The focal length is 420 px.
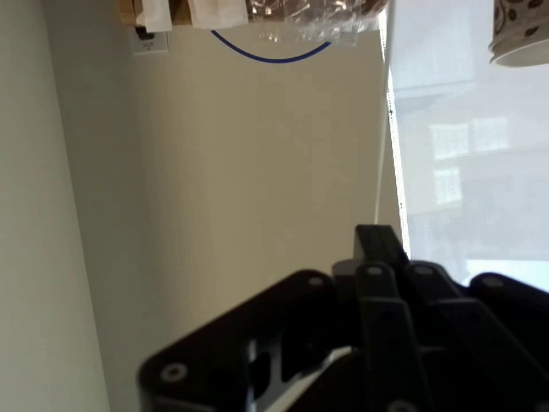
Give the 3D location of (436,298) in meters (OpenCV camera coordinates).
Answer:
(0.042, 0.024, 0.107)

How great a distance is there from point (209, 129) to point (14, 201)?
351 millimetres

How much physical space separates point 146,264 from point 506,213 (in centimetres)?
77.0

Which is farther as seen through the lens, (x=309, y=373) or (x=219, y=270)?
(x=219, y=270)

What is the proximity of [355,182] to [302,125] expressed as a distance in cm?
15.7

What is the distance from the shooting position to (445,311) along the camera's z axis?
0.097m

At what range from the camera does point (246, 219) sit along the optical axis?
0.850 metres

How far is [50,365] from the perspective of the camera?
2.337ft

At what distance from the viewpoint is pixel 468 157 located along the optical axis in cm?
88.2

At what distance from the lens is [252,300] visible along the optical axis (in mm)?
111

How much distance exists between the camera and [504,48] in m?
0.258

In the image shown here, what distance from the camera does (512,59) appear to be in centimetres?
30.0

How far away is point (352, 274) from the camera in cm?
13.2

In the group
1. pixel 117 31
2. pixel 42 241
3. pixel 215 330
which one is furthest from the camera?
pixel 117 31

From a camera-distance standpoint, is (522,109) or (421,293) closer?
(421,293)

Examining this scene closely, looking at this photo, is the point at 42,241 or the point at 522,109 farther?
the point at 522,109

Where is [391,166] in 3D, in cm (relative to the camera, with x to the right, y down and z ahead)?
(23.7, -8.0, 83.8)

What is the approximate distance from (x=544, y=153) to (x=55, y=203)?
98.2 centimetres

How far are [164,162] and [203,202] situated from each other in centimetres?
10.9

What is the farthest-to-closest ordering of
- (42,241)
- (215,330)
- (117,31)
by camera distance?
1. (117,31)
2. (42,241)
3. (215,330)

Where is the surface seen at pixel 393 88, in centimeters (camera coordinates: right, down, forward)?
(25.2, -24.8, 87.7)

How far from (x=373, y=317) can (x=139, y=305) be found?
0.842 meters

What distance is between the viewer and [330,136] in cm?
83.9
